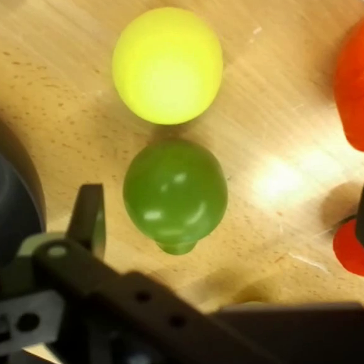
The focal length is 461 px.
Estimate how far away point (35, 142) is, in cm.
29.9
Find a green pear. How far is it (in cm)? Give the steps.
Location: (175, 191)
Endpoints: (137, 154), (213, 229)
Apparent span = sqrt((213 - 137)^2 + (229 - 154)^2) = 107 px
Real span ≈ 6.2 cm
Distance from the camera = focal length * real span / apparent span = 461 * 6.2 / 107 = 26.7 cm
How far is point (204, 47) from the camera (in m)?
0.211
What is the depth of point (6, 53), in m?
0.268
